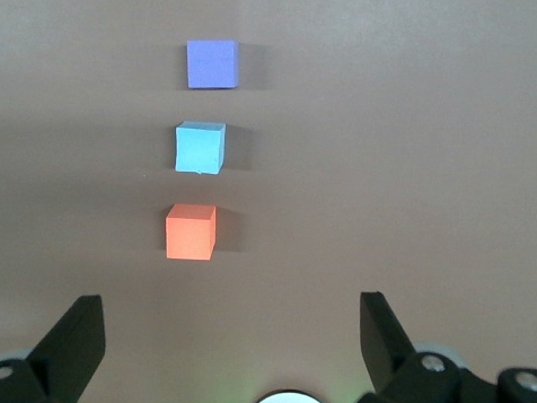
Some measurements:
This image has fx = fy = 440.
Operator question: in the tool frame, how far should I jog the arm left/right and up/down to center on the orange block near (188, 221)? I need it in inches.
3.3 left, 4.0 down
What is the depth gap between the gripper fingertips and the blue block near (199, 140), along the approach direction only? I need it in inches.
16.3
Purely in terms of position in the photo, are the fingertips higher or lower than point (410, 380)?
higher
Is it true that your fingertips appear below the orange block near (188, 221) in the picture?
yep
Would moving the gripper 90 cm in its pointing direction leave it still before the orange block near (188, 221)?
nope
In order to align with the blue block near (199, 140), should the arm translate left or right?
left
